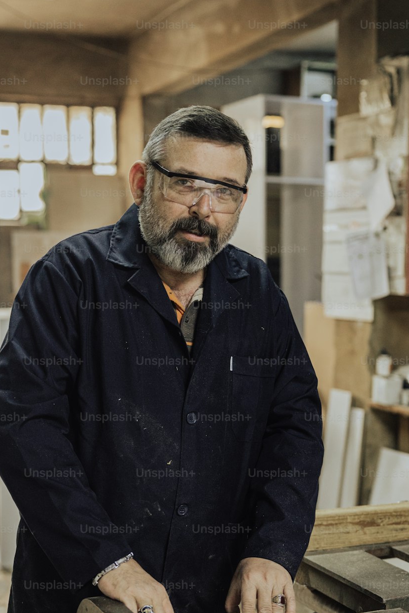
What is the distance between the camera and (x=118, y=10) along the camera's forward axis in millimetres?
7053

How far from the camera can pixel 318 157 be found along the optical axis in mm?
6253

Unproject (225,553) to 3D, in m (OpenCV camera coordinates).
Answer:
(0.05, 0.56, 1.83)

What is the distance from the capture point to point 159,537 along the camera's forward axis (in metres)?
1.72

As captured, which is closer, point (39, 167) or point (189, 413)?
point (189, 413)

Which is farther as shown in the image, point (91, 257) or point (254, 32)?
point (254, 32)

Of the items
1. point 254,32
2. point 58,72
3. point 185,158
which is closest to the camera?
point 185,158

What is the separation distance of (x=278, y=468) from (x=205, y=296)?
41 centimetres

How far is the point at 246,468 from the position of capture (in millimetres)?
1831

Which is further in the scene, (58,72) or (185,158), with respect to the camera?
(58,72)

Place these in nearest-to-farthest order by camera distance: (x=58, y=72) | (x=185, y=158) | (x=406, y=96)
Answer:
(x=185, y=158), (x=406, y=96), (x=58, y=72)

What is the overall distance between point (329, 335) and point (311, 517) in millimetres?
3095

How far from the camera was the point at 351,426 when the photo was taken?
179 inches

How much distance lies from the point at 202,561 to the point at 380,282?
2.74m

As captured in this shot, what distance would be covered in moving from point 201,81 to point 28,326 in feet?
18.5

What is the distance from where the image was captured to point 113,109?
8406 millimetres

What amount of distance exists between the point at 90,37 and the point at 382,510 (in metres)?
6.86

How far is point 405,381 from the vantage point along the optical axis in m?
4.33

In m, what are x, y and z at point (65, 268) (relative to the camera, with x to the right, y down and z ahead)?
(-0.29, -0.08, 1.72)

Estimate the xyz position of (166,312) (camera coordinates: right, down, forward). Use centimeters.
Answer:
(-8, 1, 175)

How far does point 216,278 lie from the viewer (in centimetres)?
186

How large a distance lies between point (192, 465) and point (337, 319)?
3112 mm

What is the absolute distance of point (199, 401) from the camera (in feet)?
5.72
